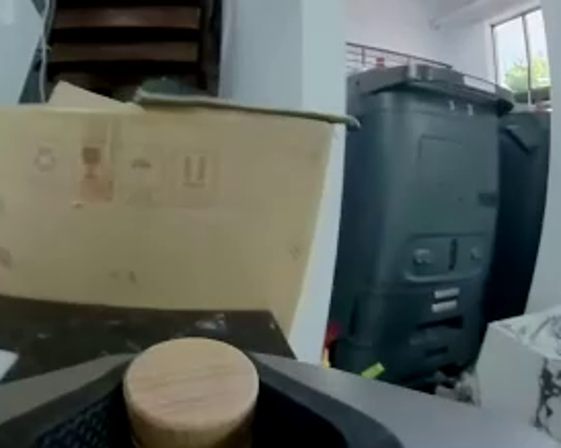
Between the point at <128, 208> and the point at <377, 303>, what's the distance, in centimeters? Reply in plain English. The point at <128, 208> and the point at <377, 303> sit about 70.6 centimeters from each other.
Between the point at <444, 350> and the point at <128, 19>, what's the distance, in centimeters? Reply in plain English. The point at <444, 350> and the point at <128, 19> sit about 233.0 centimeters from each other.
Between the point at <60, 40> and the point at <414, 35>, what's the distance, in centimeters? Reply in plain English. The point at <60, 40> and the point at <414, 35> sit about 381.3 centimeters from each other.
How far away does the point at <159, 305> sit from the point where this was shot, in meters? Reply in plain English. Relative to the camera, the point at <159, 305> sits at a depth of 0.395 meters.
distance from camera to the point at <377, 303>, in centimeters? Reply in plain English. The point at <377, 303> is at a depth of 83.8 centimeters.
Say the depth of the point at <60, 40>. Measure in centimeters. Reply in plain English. In this image, the depth of the point at <60, 40> is roughly 160.3 centimeters.
